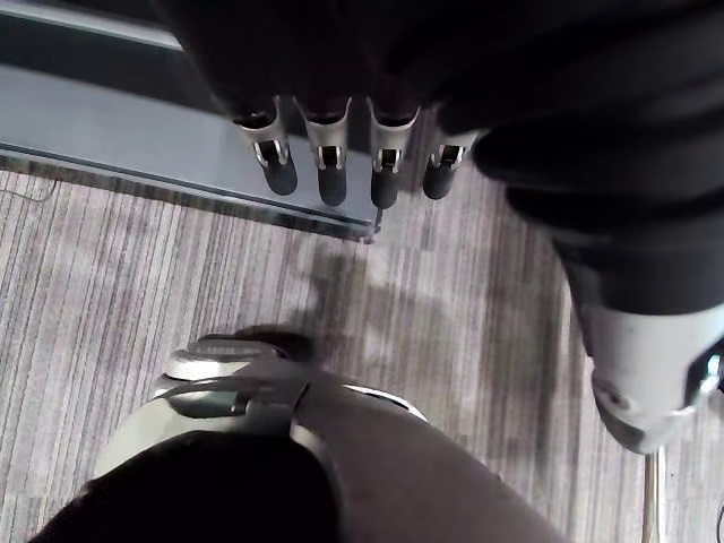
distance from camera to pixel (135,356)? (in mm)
about 526 mm
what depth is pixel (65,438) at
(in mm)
about 493 mm
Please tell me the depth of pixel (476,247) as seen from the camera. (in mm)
about 717 mm
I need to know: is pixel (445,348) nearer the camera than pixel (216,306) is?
no
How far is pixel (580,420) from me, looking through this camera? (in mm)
about 736 mm
